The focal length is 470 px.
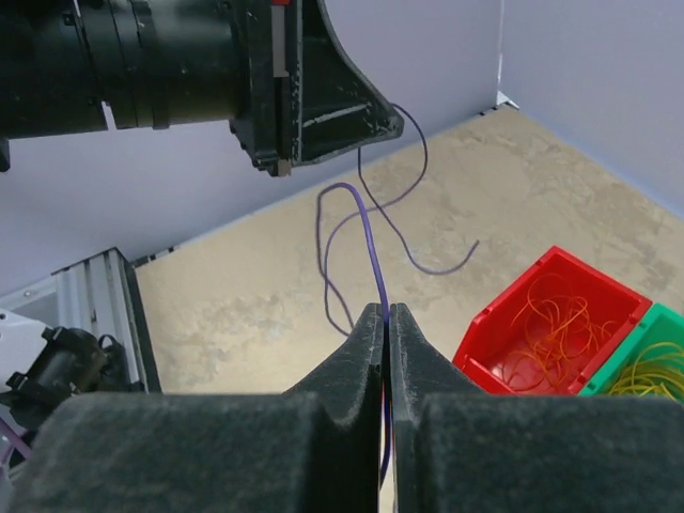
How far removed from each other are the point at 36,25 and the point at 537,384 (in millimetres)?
489

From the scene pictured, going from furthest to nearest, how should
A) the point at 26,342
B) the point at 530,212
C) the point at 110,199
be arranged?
the point at 110,199 > the point at 530,212 > the point at 26,342

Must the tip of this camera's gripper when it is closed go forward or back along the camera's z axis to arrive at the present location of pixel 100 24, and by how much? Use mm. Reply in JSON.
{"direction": "forward", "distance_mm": 34}

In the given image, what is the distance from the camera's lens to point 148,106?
0.662 feet

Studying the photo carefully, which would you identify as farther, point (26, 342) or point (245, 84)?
point (26, 342)

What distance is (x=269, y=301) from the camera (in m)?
0.642

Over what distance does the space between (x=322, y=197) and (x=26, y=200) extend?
40.6cm

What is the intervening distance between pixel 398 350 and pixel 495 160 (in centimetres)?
71.5

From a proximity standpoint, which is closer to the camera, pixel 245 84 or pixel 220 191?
pixel 245 84

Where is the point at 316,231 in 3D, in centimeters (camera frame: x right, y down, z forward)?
(-3.6, -3.8, 71.6)

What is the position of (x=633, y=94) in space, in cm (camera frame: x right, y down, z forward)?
(39.7, -22.2, 59.5)

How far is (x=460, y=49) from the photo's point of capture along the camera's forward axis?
790mm

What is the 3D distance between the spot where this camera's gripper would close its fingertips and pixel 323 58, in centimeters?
14.2

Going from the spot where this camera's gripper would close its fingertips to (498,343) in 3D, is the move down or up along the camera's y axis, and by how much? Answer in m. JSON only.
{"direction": "down", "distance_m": 0.080}

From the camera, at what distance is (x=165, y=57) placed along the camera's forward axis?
19.3cm

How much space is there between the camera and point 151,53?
0.190 m

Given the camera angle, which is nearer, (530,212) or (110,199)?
(530,212)

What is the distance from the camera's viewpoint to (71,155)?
0.656m

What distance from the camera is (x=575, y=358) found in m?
0.486

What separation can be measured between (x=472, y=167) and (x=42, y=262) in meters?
0.679

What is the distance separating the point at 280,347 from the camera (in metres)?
0.589

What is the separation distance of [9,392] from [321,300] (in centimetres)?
33.2

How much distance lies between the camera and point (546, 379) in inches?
18.89

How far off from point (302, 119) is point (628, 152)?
24.07 inches

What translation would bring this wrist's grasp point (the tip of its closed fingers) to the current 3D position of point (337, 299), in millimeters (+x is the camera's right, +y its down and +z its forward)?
(-19, 40, 472)

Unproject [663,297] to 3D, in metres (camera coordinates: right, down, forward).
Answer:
(0.388, 0.050, 0.520)

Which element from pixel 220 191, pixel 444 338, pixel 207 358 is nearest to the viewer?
pixel 444 338
